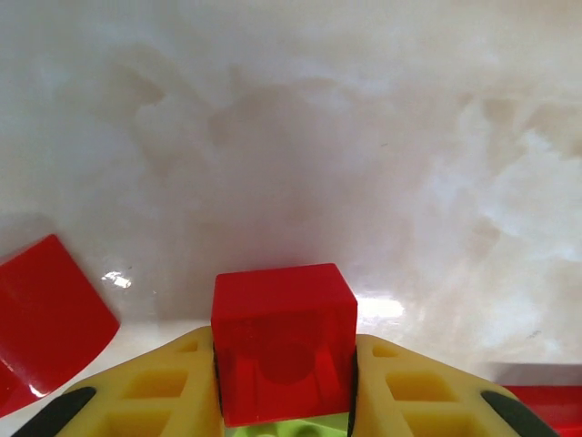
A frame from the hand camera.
1. How much is the distance from the spot at pixel [463, 201] to the spot at pixel [178, 210]? (Unit: cm)
8.3
2. Calculate the distance from the spot at pixel [326, 313] to the spot at pixel [134, 73]. (Unit: cm)
7.0
3. what is distance between the spot at pixel [147, 67] and the spot at pixel [482, 365]
(Unit: cm)
14.5
4. What's the depth to the spot at pixel [178, 210]? (Unit: cm)
9.4
5. So how far away from us is the spot at pixel [463, 201] in this picture? (Unit: cm)
10.7
